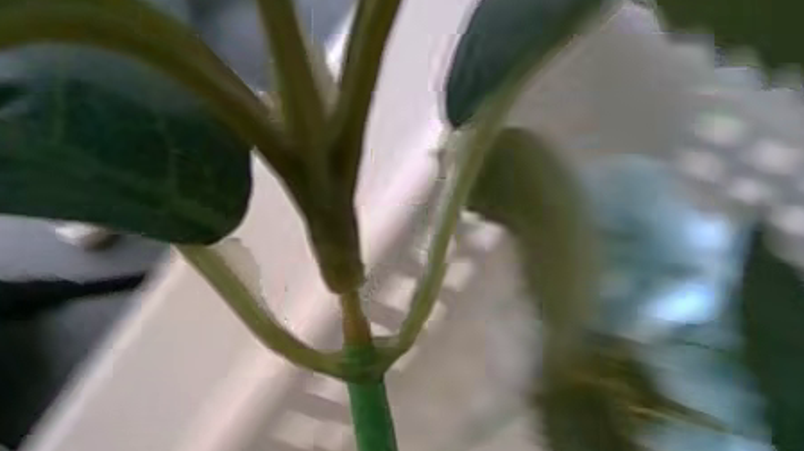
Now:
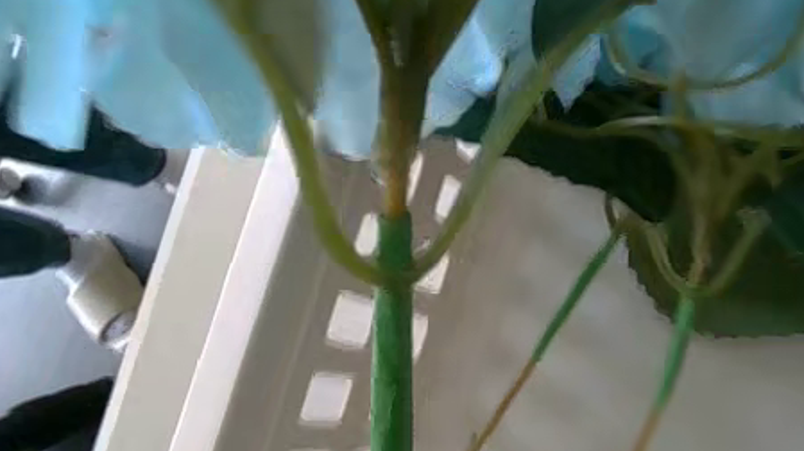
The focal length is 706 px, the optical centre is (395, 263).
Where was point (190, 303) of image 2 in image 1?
[202, 293]
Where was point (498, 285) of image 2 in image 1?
[438, 374]
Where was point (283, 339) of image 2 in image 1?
[291, 390]
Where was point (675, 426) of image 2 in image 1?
out of view
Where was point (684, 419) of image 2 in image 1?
out of view
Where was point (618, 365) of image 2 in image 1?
out of view
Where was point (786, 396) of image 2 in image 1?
out of view
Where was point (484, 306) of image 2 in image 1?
[423, 386]
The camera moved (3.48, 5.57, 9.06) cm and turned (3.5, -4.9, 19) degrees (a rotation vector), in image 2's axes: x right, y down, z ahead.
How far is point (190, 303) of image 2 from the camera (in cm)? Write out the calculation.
Same point in image 1: (202, 293)
Lens distortion: small
With the camera's turn undone = (202, 293) rotated by (-3.5, 4.9, -19) degrees = (290, 385)
Parallax in x = 290 - 190 = 100 px
Pixels from centre = 290 - 395 = -105 px
Depth = (focal length * move right - pixels from centre * move ahead) / parallax = (706 * 3.48 - (-105) * 9.06) / 100 = (2456.88 - (-951.3)) / 100 = 3408.18 / 100 = 34.1 cm
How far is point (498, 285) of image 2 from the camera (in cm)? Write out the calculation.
Same point in image 1: (438, 374)
Lens distortion: small
With the camera's turn undone = (438, 374) rotated by (-3.5, 4.9, -19) degrees = (541, 389)
Parallax in y = 389 - 285 = 104 px
Pixels from centre = 389 - 263 = 126 px
Depth = (focal length * move down - pixels from centre * move ahead) / parallax = (706 * 5.57 - 126 * 9.06) / 104 = (3932.42 - 1141.56) / 104 = 2790.86 / 104 = 26.8 cm
